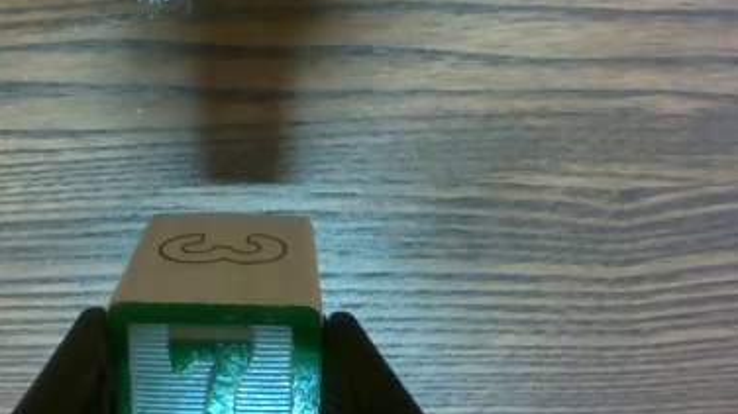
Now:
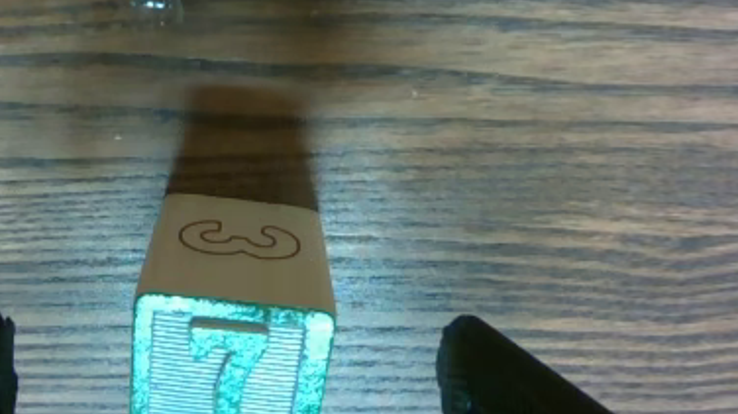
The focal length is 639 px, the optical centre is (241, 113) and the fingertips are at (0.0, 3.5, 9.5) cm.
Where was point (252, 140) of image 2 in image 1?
[252, 111]
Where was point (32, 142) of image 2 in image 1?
[67, 115]
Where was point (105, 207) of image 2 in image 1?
[128, 170]
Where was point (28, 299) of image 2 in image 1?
[64, 252]
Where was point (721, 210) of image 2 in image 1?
[652, 166]
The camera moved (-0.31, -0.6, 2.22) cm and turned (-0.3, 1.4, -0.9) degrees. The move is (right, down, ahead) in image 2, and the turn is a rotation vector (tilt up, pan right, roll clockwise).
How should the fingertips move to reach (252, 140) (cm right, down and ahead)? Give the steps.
Same point in image 1: (252, 111)
Lens distortion: small
Corrected for the turn = (252, 111) rotated by (0.3, -1.4, 0.9) degrees = (236, 108)
Shift in y = 108 - 140 = -32 px
Pixels from centre = 108 - 113 = -5 px
Depth = (focal length * move down - pixels from centre * move ahead) / shift = (639 * (-0.6) - (-5) * 2.22) / (-32) = (-383.4 - (-11.1)) / (-32) = -372.3 / (-32) = 11.6 cm
Right of the camera = (x - centre x) * depth / focal length = (252 - 241) * 11.6 / 639 = 0.2 cm
Down from the camera = (y - centre y) * depth / focal length = (140 - 113) * 11.6 / 639 = 0.5 cm
From the fingertips = (right, down, depth) - fingertips = (0.2, 0.5, 11.6) - (0.0, 3.5, 9.5) = (0.2, -3.0, 2.1) cm
Would the fingertips close on that exact spot? no
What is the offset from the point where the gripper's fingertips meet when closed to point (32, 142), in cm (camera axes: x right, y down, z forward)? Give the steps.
Same point in image 1: (67, 115)
Lens distortion: small
Corrected for the turn = (67, 115) rotated by (0.3, -1.4, 0.9) degrees = (50, 109)
Shift in y = 109 - 142 = -33 px
Pixels from centre = 109 - 113 = -4 px
Depth = (focal length * move down - pixels from centre * move ahead) / shift = (639 * (-0.6) - (-4) * 2.22) / (-33) = (-383.4 - (-8.88)) / (-33) = -374.52 / (-33) = 11.3 cm
Right of the camera = (x - centre x) * depth / focal length = (32 - 241) * 11.3 / 639 = -3.7 cm
Down from the camera = (y - centre y) * depth / focal length = (142 - 113) * 11.3 / 639 = 0.5 cm
From the fingertips = (right, down, depth) - fingertips = (-3.7, 0.5, 11.3) - (0.0, 3.5, 9.5) = (-3.7, -3.0, 1.8) cm
Would the fingertips close on that exact spot? no
